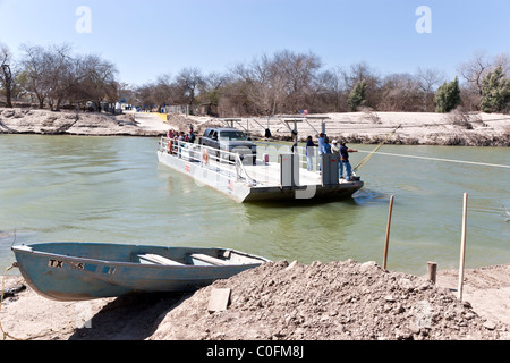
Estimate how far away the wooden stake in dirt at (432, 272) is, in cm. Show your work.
Edges: (432, 261), (432, 283)
Real span ≈ 33.1 cm
Apparent span = 283 − 261 = 22 px
Focal length ≈ 430 px
Depth = focal length × real span ÷ apparent span = 430 × 33.1 ÷ 22 = 647.0 cm
